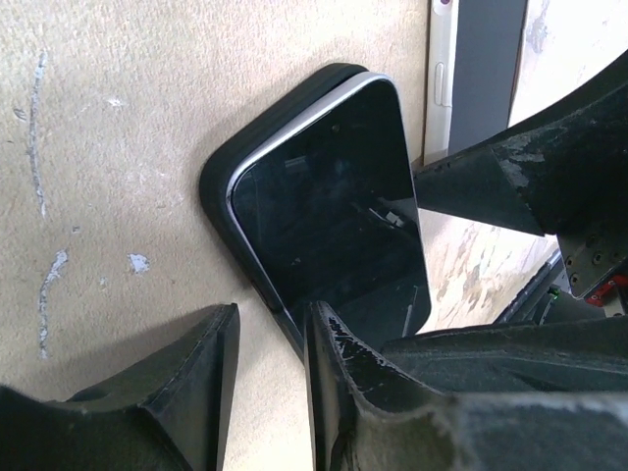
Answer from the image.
1. Let me check the distance from the phone @ (328,206) to the spot at (18,172).
(A) 90 mm (B) 36 mm (C) 23 mm (D) 57 mm
A
2. please estimate depth for the phone @ (328,206)
(A) 146 mm (B) 290 mm
A
3. Can you tell if the spot at (72,349) is closer to the camera than the spot at (489,235)?
(A) No (B) Yes
B
4. Looking at this photo, what's the depth of the spot at (18,172)?
(A) 90 mm (B) 129 mm
A
5. Along the viewing direction, how far away is the spot at (126,66)?
(A) 422 mm (B) 161 mm (C) 261 mm (D) 100 mm
D
